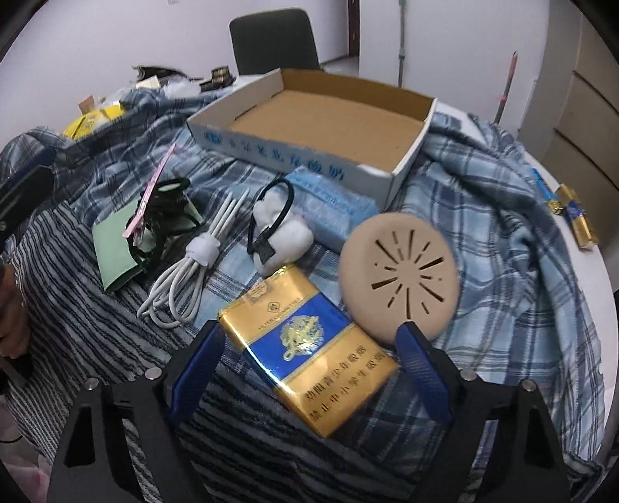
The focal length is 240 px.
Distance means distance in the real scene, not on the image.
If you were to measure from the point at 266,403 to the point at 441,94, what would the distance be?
4.692 ft

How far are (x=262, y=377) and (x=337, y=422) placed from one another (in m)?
0.042

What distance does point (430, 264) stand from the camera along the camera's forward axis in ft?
0.447

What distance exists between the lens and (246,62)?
854 millimetres

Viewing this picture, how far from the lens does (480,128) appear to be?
279mm

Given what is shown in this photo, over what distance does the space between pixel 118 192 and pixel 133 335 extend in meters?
0.190

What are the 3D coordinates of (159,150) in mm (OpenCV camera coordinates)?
(-197, -134, 256)

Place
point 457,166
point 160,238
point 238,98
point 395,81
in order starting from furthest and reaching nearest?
point 395,81 > point 238,98 > point 457,166 > point 160,238

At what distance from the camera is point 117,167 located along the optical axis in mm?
229

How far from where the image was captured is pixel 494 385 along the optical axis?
5.5cm

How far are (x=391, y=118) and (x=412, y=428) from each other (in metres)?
0.315

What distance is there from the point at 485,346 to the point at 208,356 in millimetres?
147

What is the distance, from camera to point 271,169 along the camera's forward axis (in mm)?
222

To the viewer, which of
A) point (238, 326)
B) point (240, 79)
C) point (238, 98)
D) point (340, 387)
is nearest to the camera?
point (340, 387)

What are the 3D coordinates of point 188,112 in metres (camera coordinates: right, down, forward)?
(-0.186, -0.217, 0.299)

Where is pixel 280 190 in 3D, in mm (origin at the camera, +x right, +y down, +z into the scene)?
(-21, -43, 169)

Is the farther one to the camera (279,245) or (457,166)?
(457,166)

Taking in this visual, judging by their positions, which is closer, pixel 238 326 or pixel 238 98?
pixel 238 326

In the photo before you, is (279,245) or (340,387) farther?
(279,245)

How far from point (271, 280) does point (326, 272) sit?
0.042 metres

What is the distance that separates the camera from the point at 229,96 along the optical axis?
0.851 ft

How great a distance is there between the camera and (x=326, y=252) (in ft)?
0.551

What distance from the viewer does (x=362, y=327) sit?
4.80 inches
